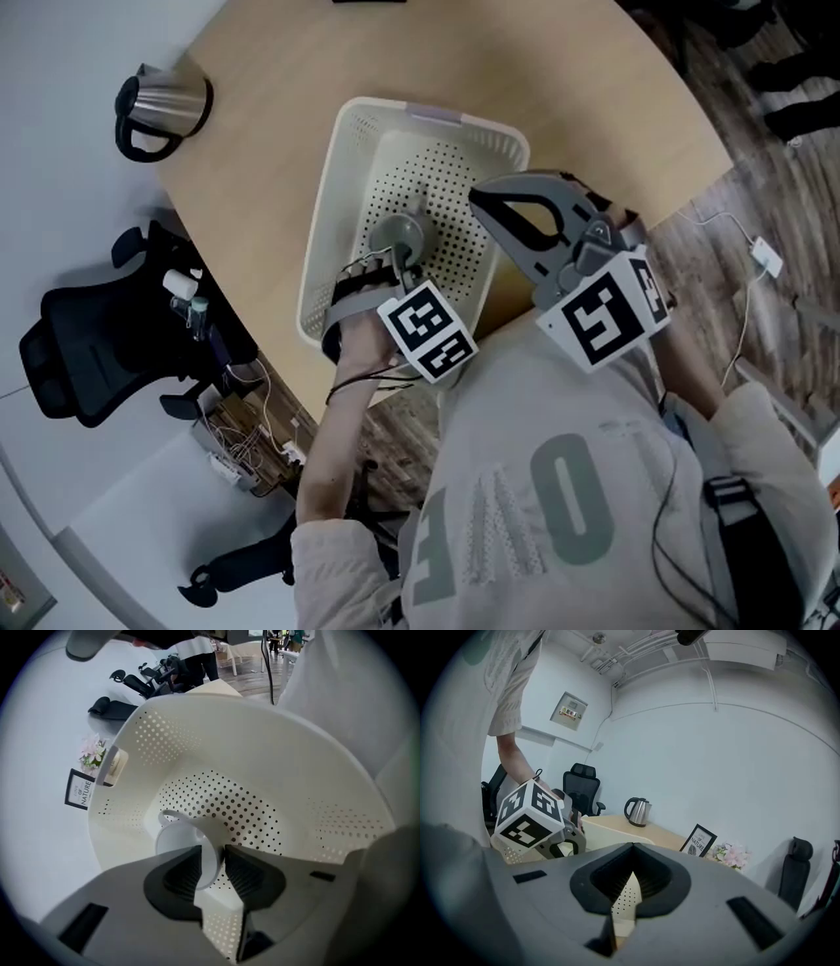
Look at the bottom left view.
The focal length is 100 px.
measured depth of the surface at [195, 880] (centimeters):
8
